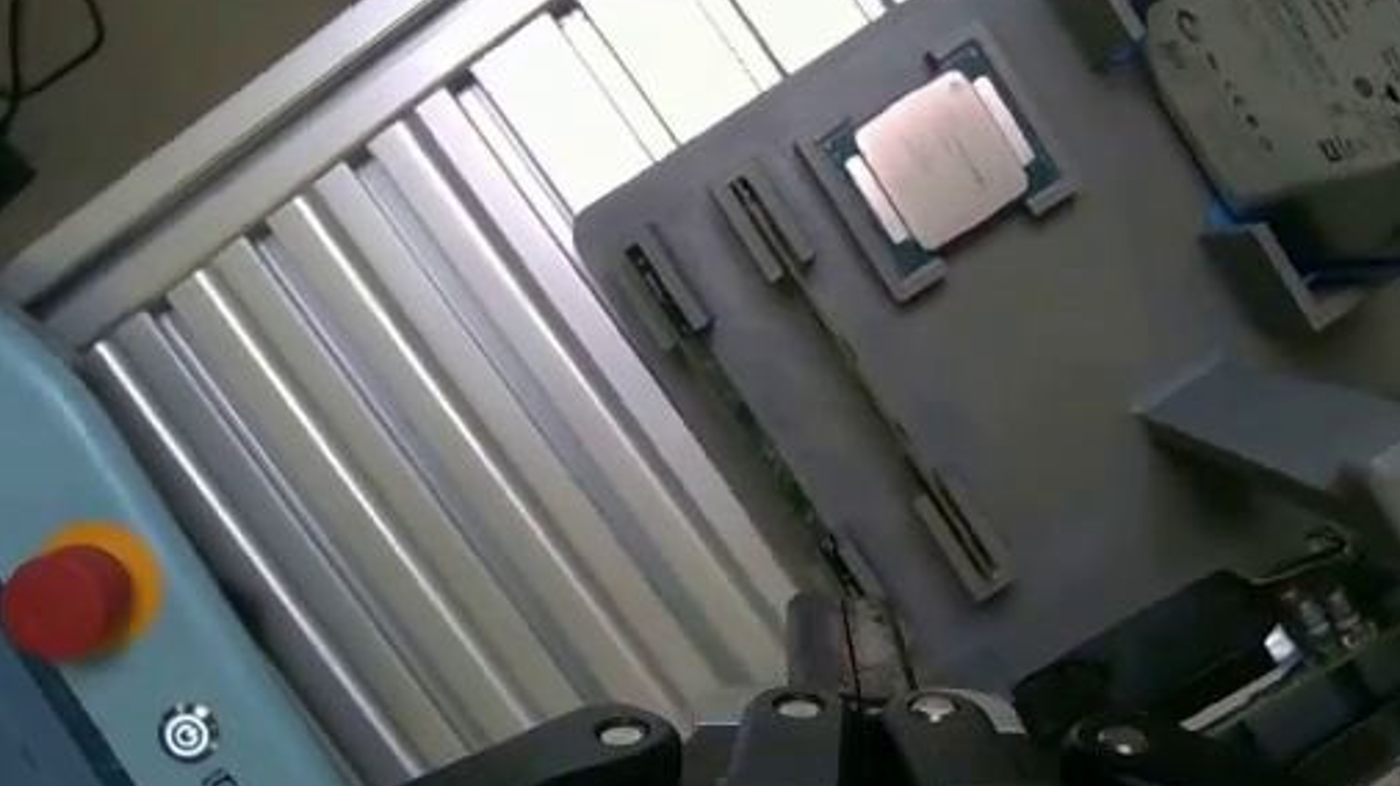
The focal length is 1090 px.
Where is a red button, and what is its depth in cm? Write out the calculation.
Position in the image: (65, 601)
Edge pixels: (66, 549), (66, 660)
Size in pixels = 660 - 549 = 111 px
Real size ≈ 3.0 cm
Depth = focal length · real size / size in pixels = 1090 · 3.0 / 111 = 29.5 cm
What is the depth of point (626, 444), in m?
0.343
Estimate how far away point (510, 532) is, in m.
0.346
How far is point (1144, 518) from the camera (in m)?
0.333
